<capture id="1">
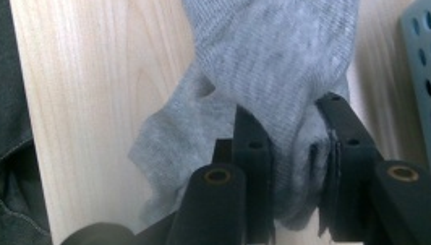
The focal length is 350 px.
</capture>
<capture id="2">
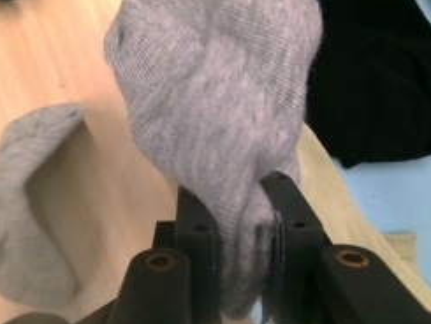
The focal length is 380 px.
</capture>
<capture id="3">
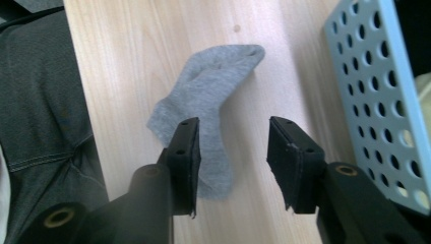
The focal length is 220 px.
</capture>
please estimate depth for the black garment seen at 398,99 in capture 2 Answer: about 9.6 inches
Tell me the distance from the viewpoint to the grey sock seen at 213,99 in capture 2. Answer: about 3.5 inches
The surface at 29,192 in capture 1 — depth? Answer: about 15.1 inches
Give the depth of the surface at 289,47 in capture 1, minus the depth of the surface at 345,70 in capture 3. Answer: -2.7 inches
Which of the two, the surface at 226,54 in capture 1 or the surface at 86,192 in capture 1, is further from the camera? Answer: the surface at 86,192 in capture 1
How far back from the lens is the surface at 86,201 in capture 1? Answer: about 8.5 inches
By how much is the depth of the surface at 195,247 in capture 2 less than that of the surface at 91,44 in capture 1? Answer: 5.2 inches
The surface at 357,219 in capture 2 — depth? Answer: about 9.7 inches
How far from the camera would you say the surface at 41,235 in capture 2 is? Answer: about 7.8 inches
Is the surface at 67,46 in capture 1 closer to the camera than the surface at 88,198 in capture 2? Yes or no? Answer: yes
